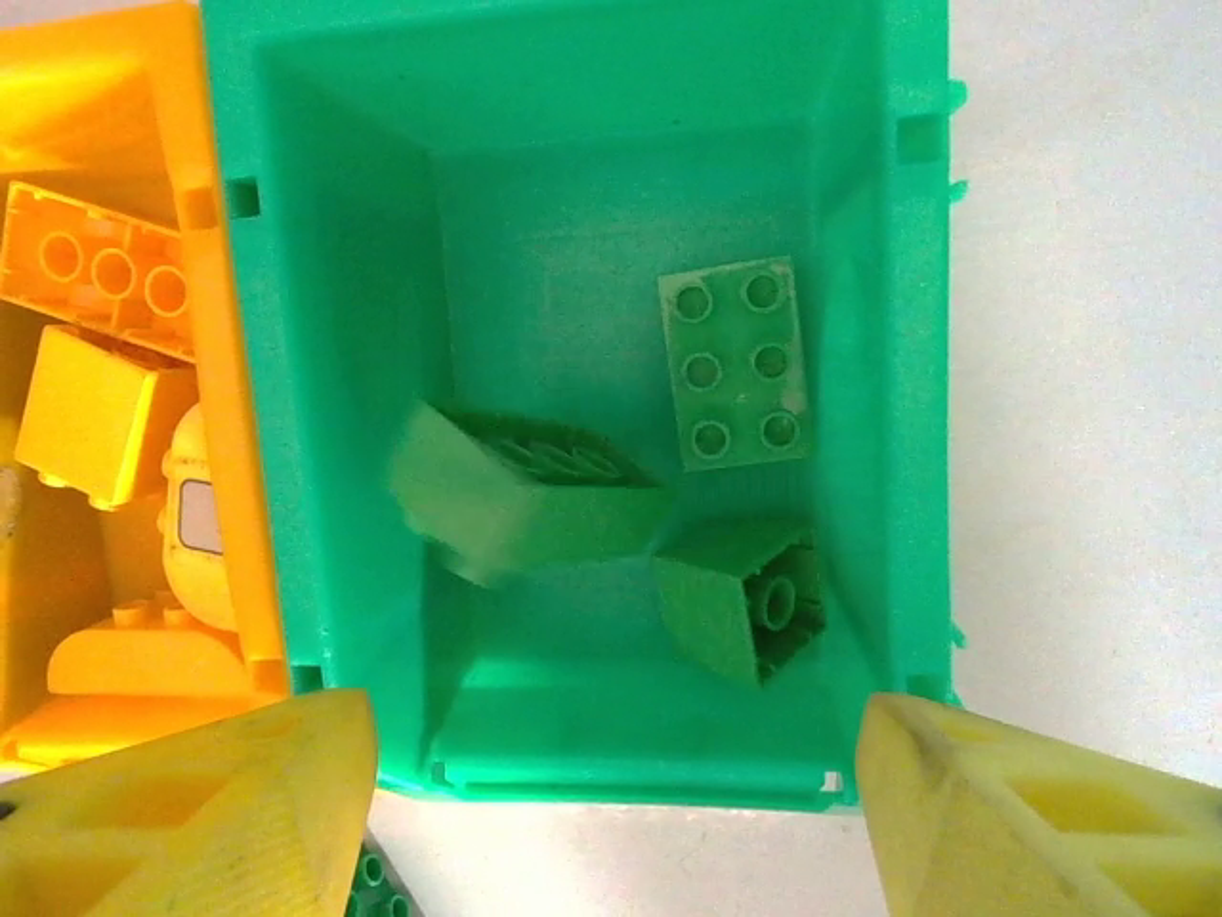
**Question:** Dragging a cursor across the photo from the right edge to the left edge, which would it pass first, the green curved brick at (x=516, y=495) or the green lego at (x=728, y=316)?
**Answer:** the green lego

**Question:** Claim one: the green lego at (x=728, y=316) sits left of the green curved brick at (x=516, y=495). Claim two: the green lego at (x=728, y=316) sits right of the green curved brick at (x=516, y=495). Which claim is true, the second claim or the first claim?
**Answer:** the second claim

